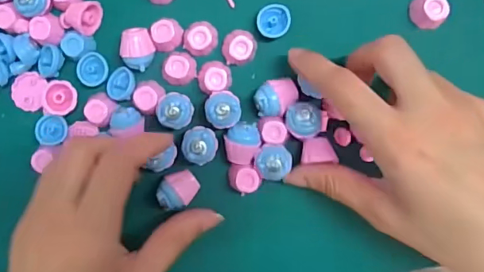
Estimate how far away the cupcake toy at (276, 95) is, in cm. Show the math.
Endpoints: (253, 97), (298, 97)
Physical size ≈ 2.6 cm
Apparent size = 298 - 253 = 45 px
Focal length ≈ 460 px
Depth = focal length × physical size / apparent size = 460 × 2.6 / 45 = 26.6 cm
